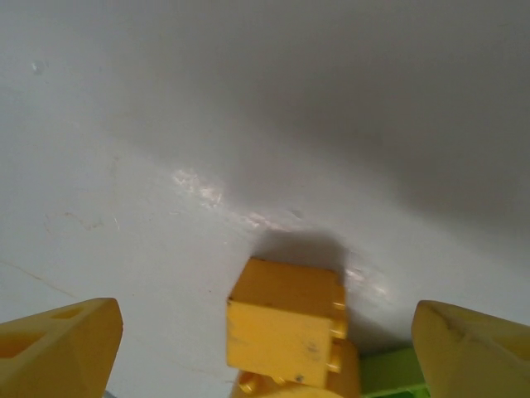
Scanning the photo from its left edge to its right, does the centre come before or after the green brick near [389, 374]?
before
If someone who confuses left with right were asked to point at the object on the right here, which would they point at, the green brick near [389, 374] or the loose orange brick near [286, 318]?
the loose orange brick
